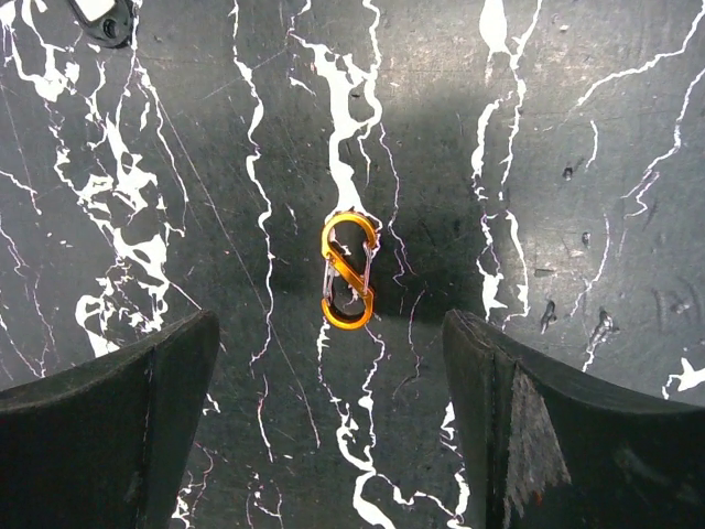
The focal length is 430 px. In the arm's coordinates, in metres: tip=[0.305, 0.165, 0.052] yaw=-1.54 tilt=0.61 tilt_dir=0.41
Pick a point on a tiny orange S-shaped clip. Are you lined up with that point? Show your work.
Tiny orange S-shaped clip: pixel (336, 263)
Where the gripper would land, going straight down: (351, 284)
Offset right in the image ≈ -0.007 m
Offset up in the image ≈ 0.008 m
Image right, in the arm's axes = (cos(yaw), sin(yaw)) = (cos(-1.54), sin(-1.54)) = (0.031, -1.000)
Image up, in the arm's axes = (-sin(yaw), cos(yaw)) = (1.000, 0.031)
Move = offset right · image right + offset up · image up = -0.007 · (0.031, -1.000) + 0.008 · (1.000, 0.031) = (0.008, 0.007) m
New position = tip + move = (0.305, 0.165) + (0.008, 0.007) = (0.313, 0.172) m
Distance to move = √(0.008² + 0.007²) = 0.011 m
Lined up (within 0.02 m)? 0.011 < 0.02, so yes
